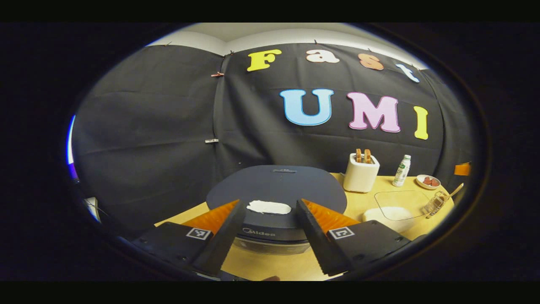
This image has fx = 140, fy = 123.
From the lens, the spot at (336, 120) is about 75.4 cm away.
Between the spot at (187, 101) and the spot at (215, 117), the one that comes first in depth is the spot at (187, 101).
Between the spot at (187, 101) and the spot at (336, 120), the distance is 102.7 cm.
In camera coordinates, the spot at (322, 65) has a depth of 64.8 cm.
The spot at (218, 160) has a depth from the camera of 111.3 cm.
